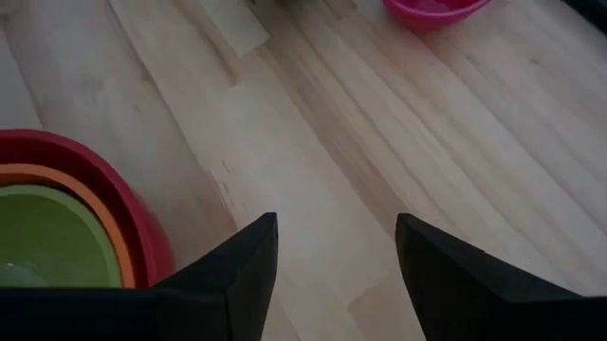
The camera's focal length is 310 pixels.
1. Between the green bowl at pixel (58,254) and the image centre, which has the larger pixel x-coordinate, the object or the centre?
The centre
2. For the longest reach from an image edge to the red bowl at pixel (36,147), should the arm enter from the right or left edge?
Right
